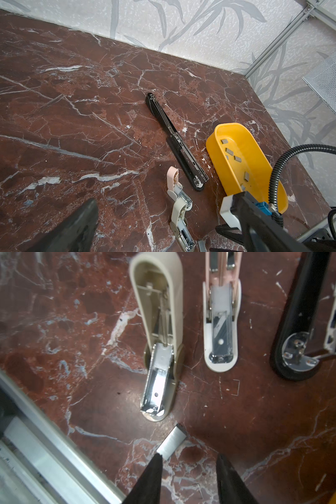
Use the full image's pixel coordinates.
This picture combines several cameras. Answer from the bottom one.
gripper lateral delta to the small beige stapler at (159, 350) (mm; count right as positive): -20
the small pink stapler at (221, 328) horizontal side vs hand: right
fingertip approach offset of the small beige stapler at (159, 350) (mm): 46
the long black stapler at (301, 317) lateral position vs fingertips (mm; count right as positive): 91
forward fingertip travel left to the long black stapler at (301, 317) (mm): 57
